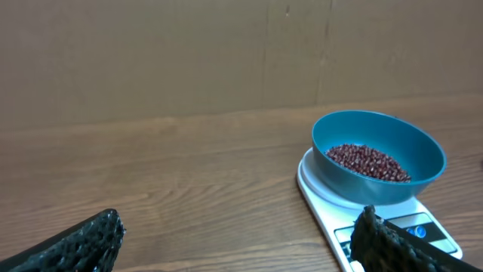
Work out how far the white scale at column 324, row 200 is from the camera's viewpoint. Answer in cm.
35.1 cm
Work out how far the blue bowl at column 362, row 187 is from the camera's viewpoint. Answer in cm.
29.3 cm
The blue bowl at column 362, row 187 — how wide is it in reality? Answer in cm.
15.9 cm
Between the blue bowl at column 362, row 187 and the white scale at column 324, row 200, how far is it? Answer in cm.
7.1 cm
